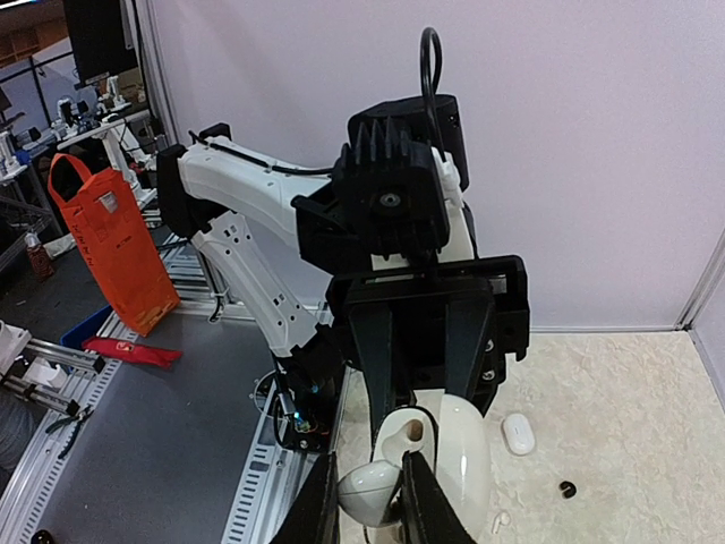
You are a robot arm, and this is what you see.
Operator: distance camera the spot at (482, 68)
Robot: The spot at (482, 68) sits about 45.0 cm away.
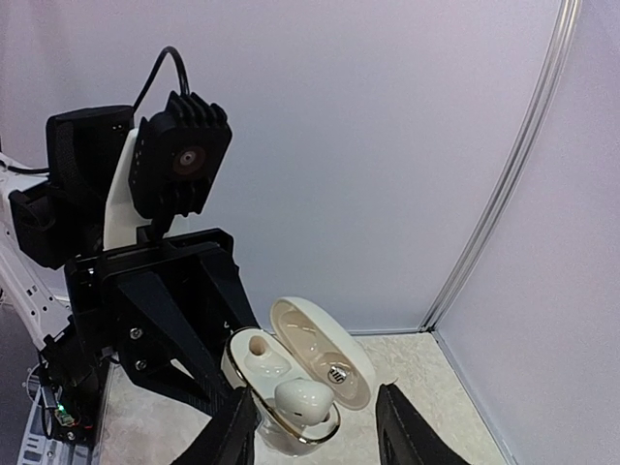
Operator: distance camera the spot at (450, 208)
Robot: The spot at (450, 208) sits about 65.2 cm away.
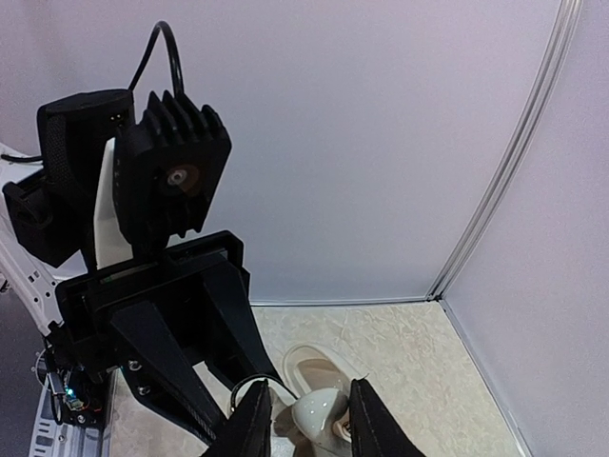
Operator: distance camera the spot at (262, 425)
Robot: The spot at (262, 425) sits about 7.5 cm away.
